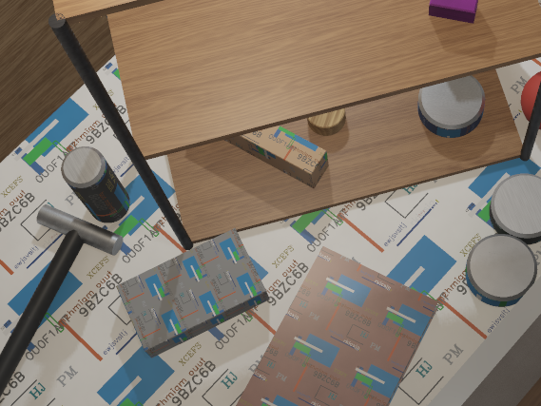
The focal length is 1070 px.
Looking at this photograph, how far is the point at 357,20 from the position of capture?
112.3 cm

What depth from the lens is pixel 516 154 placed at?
52.97 inches

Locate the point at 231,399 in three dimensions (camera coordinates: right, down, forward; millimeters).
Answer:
(-47, 237, 1287)

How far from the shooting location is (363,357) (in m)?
1.252

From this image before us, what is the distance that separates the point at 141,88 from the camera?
44.17 inches

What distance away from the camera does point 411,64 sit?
3.604 feet

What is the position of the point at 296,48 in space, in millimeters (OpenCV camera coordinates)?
(27, -162, 1119)

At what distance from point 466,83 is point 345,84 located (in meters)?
0.306

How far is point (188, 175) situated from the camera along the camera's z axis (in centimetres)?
138.4

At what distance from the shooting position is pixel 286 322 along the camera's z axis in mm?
1277

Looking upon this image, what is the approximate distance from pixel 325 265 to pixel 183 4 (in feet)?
1.185

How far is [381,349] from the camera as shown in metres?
1.254

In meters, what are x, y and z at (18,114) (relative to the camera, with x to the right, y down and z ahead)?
(-0.479, -0.168, 2.059)

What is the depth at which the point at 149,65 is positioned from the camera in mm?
1131
